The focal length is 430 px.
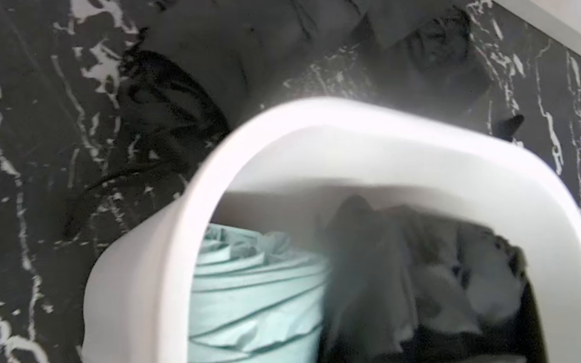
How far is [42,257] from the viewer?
17.8cm

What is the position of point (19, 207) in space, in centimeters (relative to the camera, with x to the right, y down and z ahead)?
(-12.7, 1.0, 17.6)

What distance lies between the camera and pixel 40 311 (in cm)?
17.3

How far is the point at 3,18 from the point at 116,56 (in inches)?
2.26

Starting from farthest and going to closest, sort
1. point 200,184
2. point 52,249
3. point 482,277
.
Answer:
point 52,249
point 482,277
point 200,184

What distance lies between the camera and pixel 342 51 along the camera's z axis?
322mm

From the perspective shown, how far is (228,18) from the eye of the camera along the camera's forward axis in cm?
20.5

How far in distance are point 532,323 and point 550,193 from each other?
0.043 m

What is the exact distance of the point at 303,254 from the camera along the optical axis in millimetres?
154

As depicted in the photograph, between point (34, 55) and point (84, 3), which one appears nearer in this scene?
point (34, 55)

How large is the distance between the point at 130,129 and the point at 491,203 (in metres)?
0.161

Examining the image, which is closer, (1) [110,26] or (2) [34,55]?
(2) [34,55]

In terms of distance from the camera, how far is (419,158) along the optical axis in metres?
0.153

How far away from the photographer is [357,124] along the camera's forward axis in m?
0.130

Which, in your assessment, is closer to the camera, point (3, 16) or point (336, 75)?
point (3, 16)

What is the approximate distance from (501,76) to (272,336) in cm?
35.8

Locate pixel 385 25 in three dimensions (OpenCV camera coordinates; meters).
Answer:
(0.049, -0.082, 0.283)

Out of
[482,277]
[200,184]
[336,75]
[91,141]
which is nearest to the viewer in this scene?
[200,184]

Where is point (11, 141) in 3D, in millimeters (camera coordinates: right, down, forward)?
(-132, -20, 180)

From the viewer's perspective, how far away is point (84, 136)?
7.98 inches

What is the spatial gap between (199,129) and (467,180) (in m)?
0.102

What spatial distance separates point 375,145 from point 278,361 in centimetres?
6.8

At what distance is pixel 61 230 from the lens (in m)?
0.186
